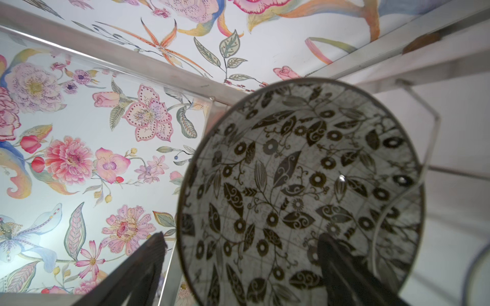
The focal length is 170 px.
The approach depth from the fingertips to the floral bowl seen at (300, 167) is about 4 cm.
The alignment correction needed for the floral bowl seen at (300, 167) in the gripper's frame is 4 cm right and 2 cm up.
